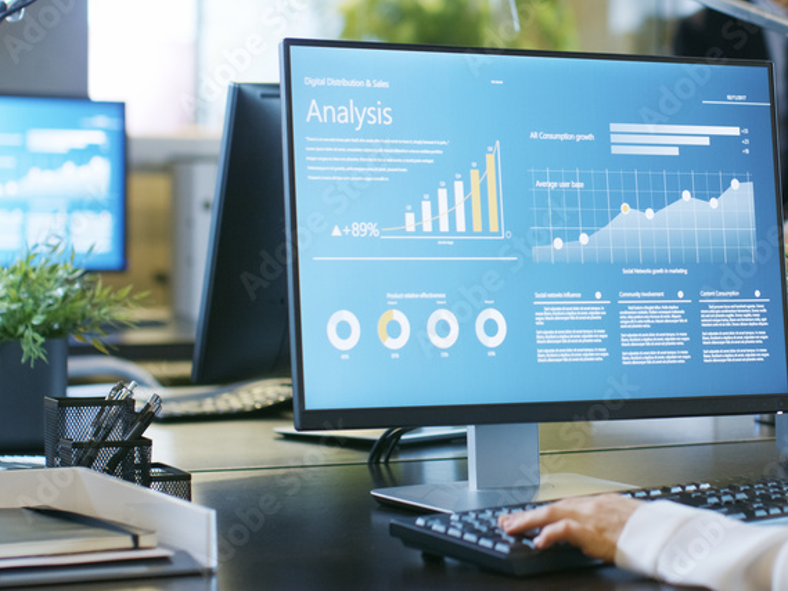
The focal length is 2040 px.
3.2 feet wide hole, the computer monitor located at (x=526, y=247) pass or not
Write 1 for yes and 0 for no.

1

The black keyboard located at (x=531, y=559) and the monitor stand located at (x=497, y=476): which one is nearer to the camera?

The black keyboard.

What distance is the second monitor in background located at (x=245, y=247) from the camera at? Give it in feet. Don't use digits.

Seven feet.

